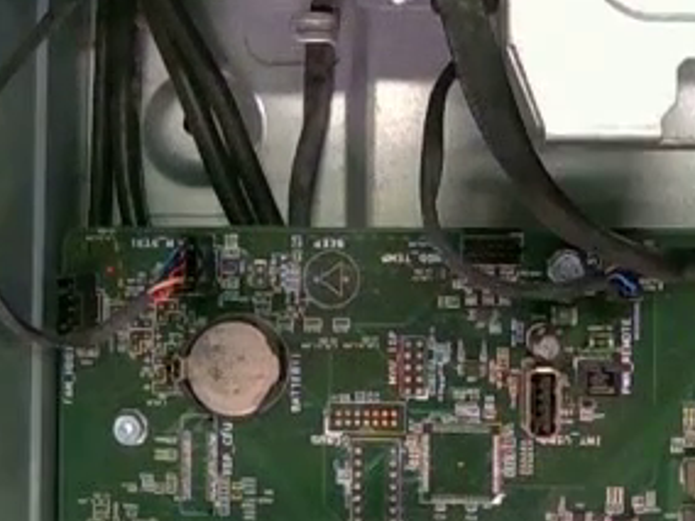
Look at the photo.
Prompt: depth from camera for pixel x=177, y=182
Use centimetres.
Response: 23.2 cm.

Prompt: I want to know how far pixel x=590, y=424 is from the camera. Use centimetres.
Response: 20.5 cm.

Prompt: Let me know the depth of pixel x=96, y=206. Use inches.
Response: 9.0 in.

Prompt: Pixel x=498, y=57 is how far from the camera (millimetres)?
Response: 135 mm.

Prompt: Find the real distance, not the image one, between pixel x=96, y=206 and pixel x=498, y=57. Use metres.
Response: 0.124 m.

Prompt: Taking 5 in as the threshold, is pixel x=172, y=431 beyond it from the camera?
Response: Yep.

